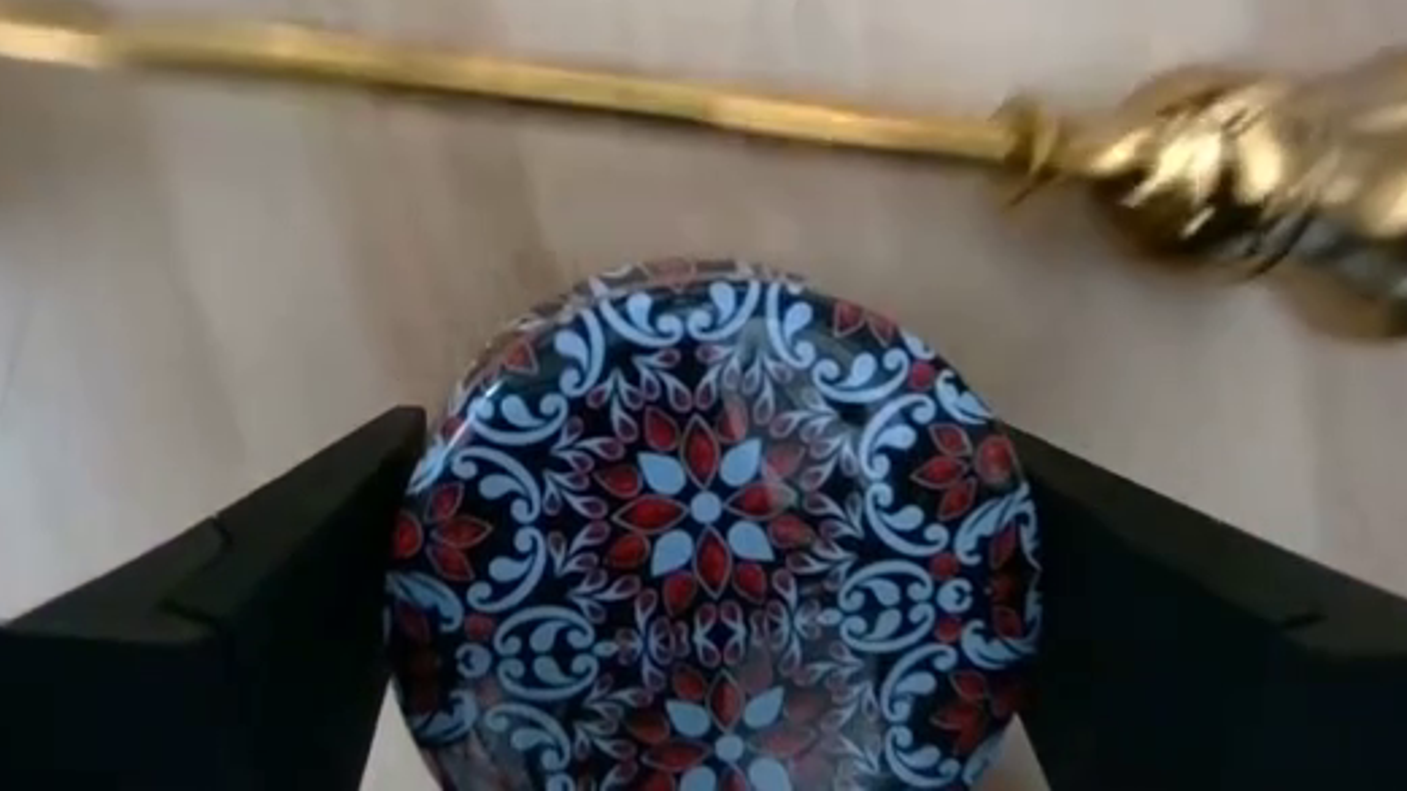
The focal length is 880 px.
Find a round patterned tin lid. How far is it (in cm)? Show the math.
Pixel: (714, 603)
Edge pixels: (395, 526), (1035, 526)
Apparent size = 1035 − 395 = 640 px
Physical size ≈ 6.0 cm
Depth = focal length × physical size / apparent size = 880 × 6.0 / 640 = 8.2 cm
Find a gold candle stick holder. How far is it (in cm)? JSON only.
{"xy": [1254, 174], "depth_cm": 8.6}
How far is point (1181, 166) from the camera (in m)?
0.09
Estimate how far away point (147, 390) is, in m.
0.12
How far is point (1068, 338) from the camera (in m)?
0.11
